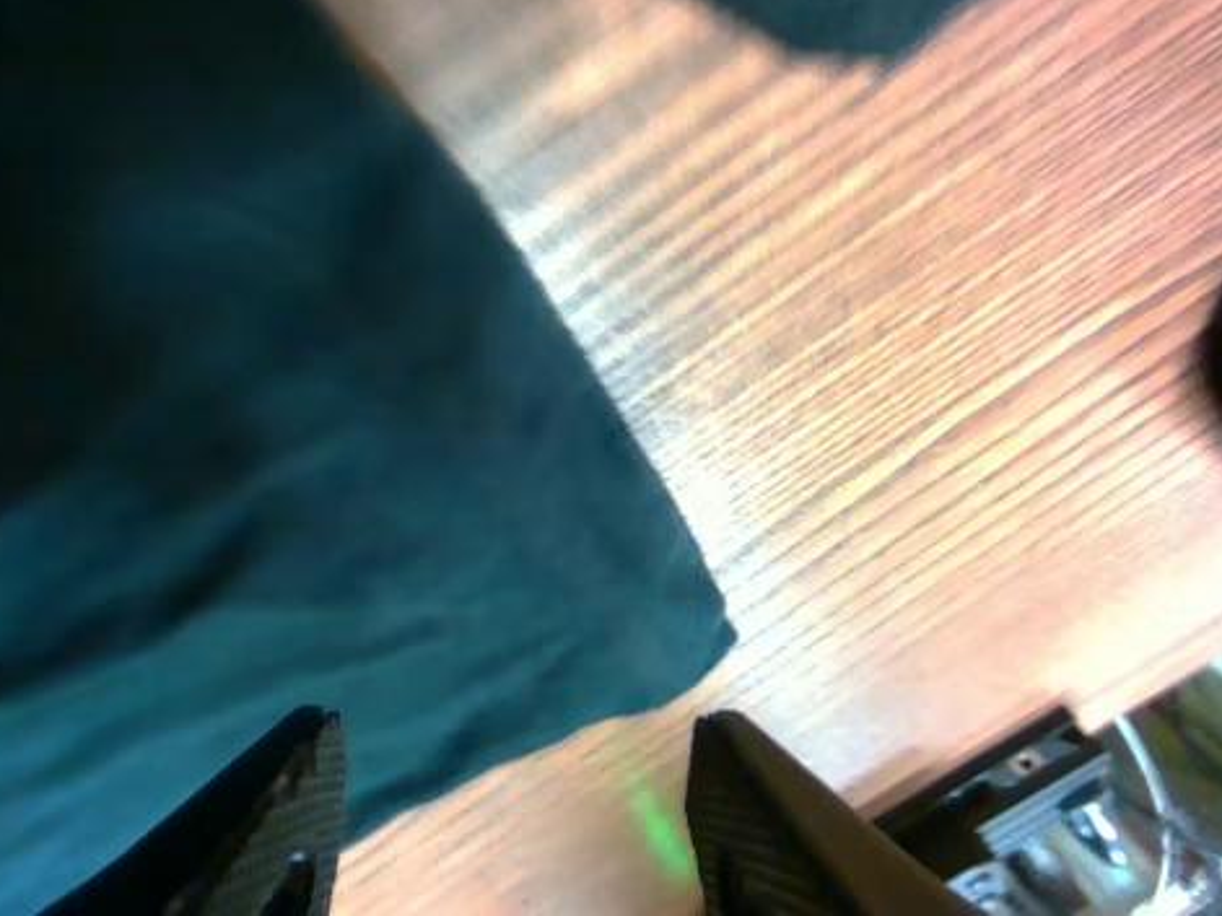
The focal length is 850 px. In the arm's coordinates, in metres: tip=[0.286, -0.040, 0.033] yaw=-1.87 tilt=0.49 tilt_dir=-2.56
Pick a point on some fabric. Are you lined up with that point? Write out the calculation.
Fabric: at (167, 460)
Where the gripper would land: (414, 523)
Error right in the picture ~ -0.030 m
Error up in the picture ~ 0.021 m
Picture right, in the arm's axes = (cos(yaw), sin(yaw)) = (cos(-1.87), sin(-1.87)) = (-0.295, -0.956)
Picture up, in the arm's axes = (-sin(yaw), cos(yaw)) = (0.956, -0.295)
Move = error right * picture right + error up * picture up = -0.030 * (-0.295, -0.956) + 0.021 * (0.956, -0.295) = (0.029, 0.022) m
Target = tip + move = (0.286, -0.040) + (0.029, 0.022) = (0.315, -0.018) m
Distance to move = sqrt(0.029**2 + 0.022**2) = 0.036 m
Lined up (within 0.02 m)? 0.036 >= 0.02, so no
